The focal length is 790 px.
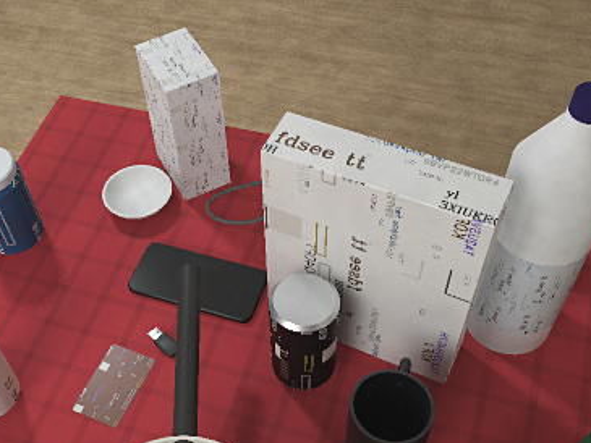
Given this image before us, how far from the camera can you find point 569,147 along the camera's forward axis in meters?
0.637

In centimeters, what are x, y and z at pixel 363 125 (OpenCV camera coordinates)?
(16.4, -23.5, 198.8)

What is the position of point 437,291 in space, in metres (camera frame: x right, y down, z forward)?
(0.123, 0.062, 0.702)

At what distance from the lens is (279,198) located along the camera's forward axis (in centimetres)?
70.4

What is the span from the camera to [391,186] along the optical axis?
639 millimetres

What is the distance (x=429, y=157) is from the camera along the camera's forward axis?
2.162 feet

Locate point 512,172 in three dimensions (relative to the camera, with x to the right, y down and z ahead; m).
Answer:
(0.178, -0.040, 0.678)

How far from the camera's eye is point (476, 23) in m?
2.227

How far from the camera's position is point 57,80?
211.4 centimetres

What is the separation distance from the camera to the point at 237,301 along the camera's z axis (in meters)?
0.865

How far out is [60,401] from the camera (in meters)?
0.795

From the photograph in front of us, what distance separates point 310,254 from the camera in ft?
2.449

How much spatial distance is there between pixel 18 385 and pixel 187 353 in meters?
0.215
